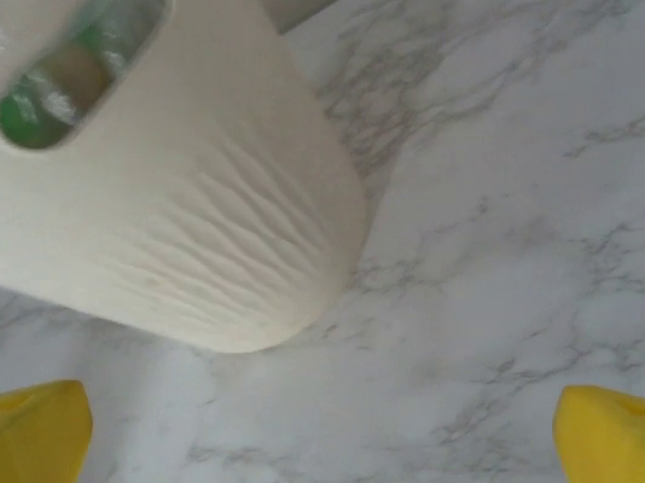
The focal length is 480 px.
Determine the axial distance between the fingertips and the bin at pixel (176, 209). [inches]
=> 5.7 in
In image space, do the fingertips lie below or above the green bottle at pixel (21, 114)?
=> below
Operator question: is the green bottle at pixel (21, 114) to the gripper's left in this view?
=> yes
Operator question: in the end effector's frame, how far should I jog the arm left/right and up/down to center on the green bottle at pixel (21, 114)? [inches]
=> left 4.2 in, up 1.5 in
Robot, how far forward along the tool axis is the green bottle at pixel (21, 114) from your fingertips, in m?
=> 0.094 m
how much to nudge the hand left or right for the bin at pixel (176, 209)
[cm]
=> left 7.3 cm
